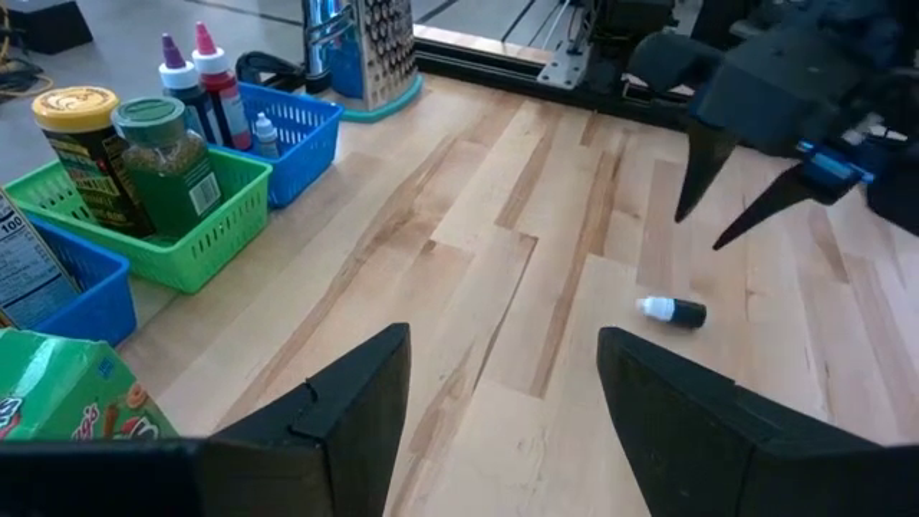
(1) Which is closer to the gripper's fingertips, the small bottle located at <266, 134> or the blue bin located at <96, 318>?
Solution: The blue bin
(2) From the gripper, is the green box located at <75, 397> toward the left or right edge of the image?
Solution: Left
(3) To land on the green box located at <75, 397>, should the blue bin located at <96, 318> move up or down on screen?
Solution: Down
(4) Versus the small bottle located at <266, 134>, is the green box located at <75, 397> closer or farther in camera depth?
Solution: Closer
